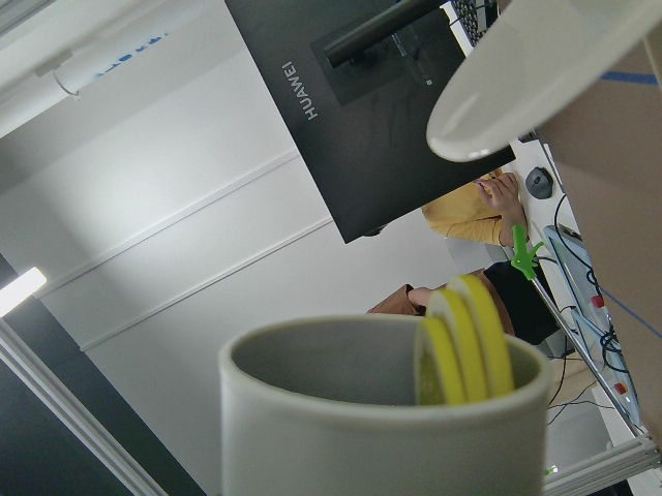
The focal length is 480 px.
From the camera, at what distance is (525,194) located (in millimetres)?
1339

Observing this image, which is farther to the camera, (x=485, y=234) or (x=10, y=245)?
(x=10, y=245)

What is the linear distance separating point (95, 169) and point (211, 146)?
0.649m

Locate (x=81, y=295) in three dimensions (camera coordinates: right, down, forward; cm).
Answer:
(-149.2, 29.0, 284.1)

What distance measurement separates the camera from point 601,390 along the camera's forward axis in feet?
5.359

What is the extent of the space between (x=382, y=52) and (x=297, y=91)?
156mm

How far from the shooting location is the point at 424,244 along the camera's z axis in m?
2.858

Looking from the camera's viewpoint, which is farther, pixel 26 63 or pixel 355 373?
pixel 26 63

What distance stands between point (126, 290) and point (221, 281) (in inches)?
22.28

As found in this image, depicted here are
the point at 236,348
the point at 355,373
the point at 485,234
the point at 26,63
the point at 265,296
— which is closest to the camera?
the point at 236,348

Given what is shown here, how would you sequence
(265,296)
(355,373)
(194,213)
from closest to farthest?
(355,373) → (194,213) → (265,296)

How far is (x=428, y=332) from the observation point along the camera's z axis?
13.6 centimetres

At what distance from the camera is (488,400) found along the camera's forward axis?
0.104 meters

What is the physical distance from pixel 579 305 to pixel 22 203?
9.125 ft

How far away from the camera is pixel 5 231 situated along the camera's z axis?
2698 millimetres

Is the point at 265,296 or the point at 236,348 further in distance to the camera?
the point at 265,296

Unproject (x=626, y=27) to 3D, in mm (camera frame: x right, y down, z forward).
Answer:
(49, -37, 80)

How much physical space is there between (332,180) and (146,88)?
206.4 centimetres

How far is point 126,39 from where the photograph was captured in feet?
6.381

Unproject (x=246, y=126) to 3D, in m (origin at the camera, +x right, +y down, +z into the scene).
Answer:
(-0.460, -0.645, 2.573)

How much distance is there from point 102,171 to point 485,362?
2.848m

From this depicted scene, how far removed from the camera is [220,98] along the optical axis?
8.269ft

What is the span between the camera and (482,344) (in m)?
0.116
